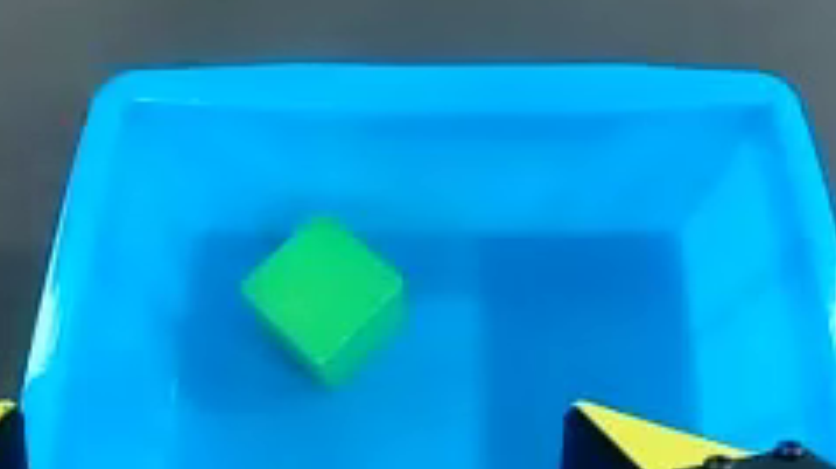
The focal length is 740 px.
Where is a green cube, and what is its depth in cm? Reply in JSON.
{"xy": [334, 302], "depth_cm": 18.2}
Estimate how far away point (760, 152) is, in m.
0.157
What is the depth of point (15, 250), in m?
0.232
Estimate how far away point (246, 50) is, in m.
0.262
